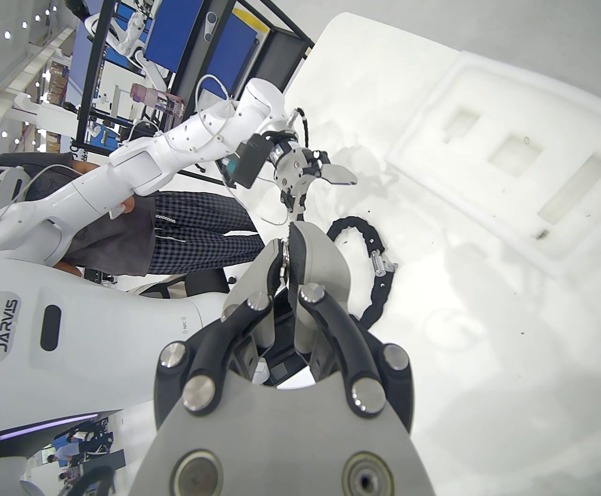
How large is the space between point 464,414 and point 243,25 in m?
2.656

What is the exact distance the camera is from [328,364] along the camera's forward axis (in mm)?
76

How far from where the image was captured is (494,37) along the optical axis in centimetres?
76.8

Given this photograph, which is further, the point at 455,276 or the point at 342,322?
the point at 455,276

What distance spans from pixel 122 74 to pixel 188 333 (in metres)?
6.378

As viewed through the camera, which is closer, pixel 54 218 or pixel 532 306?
pixel 532 306

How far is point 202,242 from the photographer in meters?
0.939

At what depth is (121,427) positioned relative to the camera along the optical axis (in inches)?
122.12

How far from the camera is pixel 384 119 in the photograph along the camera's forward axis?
45.9cm

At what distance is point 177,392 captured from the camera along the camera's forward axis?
0.064 m

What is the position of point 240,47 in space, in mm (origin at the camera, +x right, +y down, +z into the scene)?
(-458, -1701, 1907)

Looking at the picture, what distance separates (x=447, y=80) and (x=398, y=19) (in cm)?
115.1

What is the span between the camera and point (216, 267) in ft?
3.491

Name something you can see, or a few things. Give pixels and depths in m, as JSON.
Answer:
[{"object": "foam tray", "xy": [423, 135], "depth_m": 0.372}]

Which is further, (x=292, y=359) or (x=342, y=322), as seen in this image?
(x=292, y=359)

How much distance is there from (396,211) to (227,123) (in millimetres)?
355

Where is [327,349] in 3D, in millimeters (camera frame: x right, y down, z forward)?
(12, 38, 77)

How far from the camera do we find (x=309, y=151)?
36.0 centimetres
